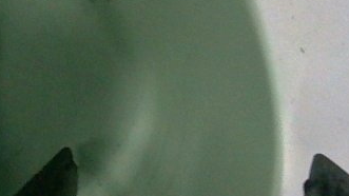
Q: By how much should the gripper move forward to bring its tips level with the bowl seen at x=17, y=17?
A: about 0.8 in
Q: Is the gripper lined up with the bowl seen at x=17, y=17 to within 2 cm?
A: no
